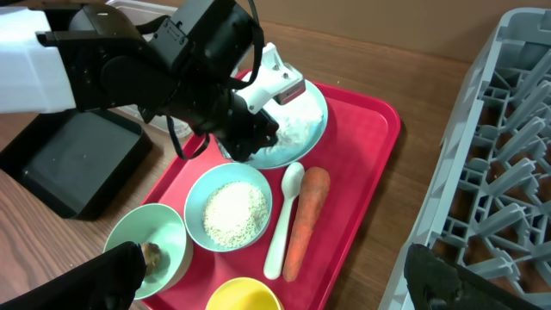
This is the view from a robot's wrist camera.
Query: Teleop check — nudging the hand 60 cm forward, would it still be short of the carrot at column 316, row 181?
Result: No.
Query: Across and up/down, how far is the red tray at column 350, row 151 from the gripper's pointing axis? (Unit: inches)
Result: Right: 4.4 in, down: 3.7 in.
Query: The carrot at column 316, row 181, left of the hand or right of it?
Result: Right.
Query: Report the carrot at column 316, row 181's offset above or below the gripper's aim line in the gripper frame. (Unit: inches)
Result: Down: 4.3 in.
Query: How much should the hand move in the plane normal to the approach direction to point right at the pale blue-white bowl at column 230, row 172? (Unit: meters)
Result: Left: 0.062 m, down: 0.116 m.
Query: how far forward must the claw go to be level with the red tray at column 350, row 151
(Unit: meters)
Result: ~0.302 m.
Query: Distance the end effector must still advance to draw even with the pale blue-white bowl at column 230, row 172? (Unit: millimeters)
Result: ~277 mm.
